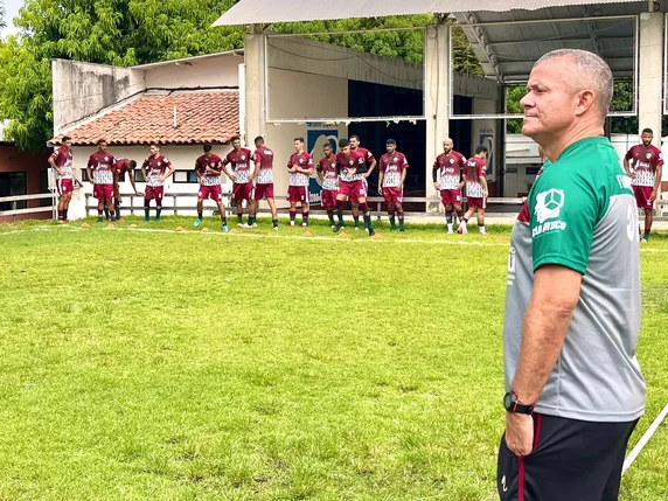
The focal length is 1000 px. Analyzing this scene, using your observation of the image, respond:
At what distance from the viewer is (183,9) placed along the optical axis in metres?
39.3

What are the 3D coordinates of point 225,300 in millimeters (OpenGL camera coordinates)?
(-1316, -612, -12144)

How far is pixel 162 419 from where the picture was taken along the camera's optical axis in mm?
6782

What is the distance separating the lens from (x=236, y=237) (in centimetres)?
2053

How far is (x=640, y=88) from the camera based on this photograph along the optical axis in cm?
2337

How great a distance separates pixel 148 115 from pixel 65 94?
2.83 metres

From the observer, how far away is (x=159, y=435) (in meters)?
6.43

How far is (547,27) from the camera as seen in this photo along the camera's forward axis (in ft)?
95.9

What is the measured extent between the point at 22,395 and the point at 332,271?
7.75 m

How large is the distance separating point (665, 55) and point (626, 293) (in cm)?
2122

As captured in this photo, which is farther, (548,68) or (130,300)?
(130,300)

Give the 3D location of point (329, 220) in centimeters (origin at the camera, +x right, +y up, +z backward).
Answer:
(-9, 70, -2314)

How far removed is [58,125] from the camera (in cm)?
3257

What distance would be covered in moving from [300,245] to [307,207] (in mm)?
5041

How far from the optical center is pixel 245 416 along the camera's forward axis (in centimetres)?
686

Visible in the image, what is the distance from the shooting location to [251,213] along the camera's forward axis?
23060mm

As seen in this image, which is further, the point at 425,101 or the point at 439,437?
the point at 425,101

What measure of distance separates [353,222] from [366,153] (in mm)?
2991

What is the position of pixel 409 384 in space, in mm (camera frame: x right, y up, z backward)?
(592, -1056, -7846)

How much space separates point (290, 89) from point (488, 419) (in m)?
23.0

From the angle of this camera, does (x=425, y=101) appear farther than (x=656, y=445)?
Yes

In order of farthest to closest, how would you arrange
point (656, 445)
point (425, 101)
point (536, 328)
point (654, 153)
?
point (425, 101)
point (654, 153)
point (656, 445)
point (536, 328)

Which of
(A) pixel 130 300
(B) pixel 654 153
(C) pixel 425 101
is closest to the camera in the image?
(A) pixel 130 300
